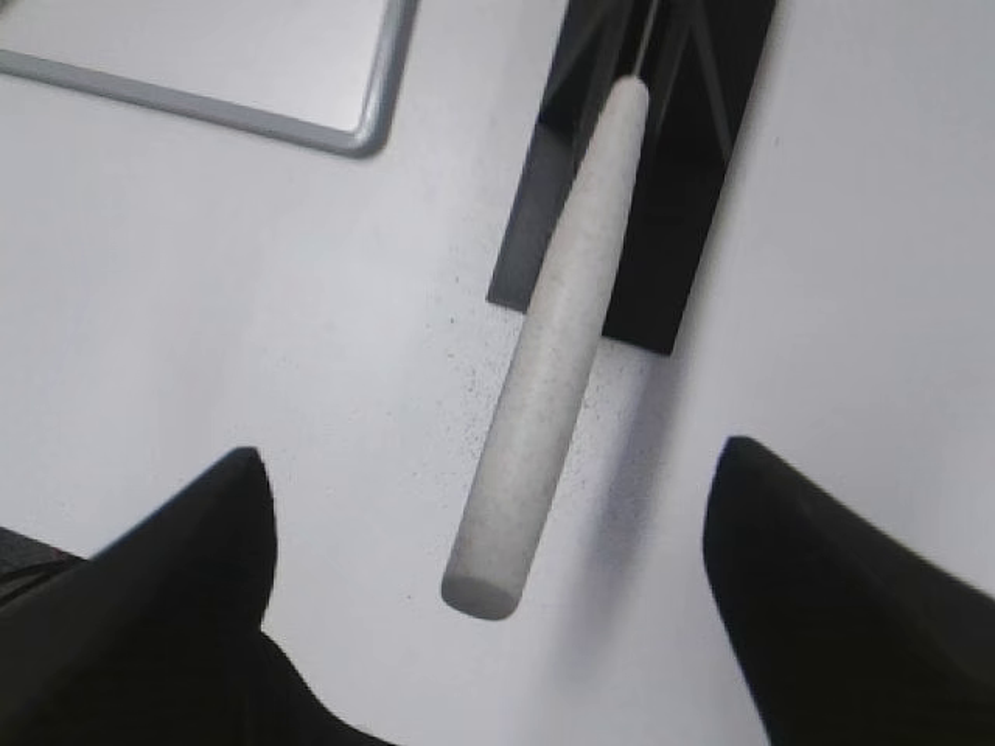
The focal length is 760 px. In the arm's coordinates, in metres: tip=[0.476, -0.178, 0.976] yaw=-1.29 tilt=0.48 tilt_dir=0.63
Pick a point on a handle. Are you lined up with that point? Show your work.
Handle: pixel (552, 358)
Where the gripper would land: (527, 462)
Error right in the image ≈ 0.006 m
Error up in the image ≈ 0.023 m
Image right, in the arm's axes = (cos(yaw), sin(yaw)) = (cos(-1.29), sin(-1.29)) = (0.277, -0.961)
Image up, in the arm's axes = (-sin(yaw), cos(yaw)) = (0.961, 0.277)
Move = error right · image right + error up · image up = 0.006 · (0.277, -0.961) + 0.023 · (0.961, 0.277) = (0.024, 0.001) m
New position = tip + move = (0.476, -0.178) + (0.024, 0.001) = (0.500, -0.177) m
Distance to move = √(0.024² + 0.001²) = 0.024 m
Lined up (within 0.02 m)? 0.024 ≥ 0.02, so no
